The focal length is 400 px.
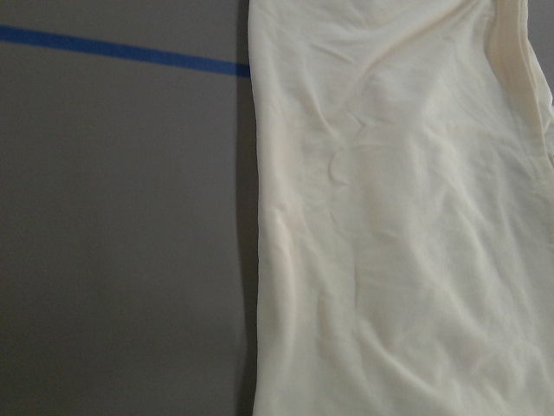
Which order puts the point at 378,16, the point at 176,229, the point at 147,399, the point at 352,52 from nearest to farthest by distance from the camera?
the point at 147,399 < the point at 176,229 < the point at 352,52 < the point at 378,16

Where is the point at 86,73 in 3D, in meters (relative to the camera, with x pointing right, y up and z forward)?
(-0.107, 0.077, 0.225)

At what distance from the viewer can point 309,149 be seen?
0.26 meters

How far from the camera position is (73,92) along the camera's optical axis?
220 mm

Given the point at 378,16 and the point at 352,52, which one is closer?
the point at 352,52

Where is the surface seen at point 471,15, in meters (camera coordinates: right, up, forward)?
(0.169, 0.170, 0.349)

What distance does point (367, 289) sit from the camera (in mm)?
239

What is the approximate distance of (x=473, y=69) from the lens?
0.33m

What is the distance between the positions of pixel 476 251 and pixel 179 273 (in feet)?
0.64

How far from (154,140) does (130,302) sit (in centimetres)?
9.0

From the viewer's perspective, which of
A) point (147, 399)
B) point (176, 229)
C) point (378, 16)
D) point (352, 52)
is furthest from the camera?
point (378, 16)

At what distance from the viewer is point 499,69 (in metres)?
0.35

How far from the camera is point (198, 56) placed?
25.5cm

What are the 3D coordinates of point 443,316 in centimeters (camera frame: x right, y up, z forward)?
(10.1, -6.5, 24.4)

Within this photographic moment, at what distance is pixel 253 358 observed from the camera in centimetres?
21.6

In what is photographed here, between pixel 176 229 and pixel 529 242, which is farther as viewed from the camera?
pixel 529 242

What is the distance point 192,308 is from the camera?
212 mm

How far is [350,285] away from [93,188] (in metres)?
0.15

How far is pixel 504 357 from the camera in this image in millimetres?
258

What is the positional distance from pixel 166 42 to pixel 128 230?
0.396 feet

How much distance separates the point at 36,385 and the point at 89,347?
2.5cm

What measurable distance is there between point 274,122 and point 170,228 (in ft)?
0.30

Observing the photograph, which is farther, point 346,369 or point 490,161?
point 490,161
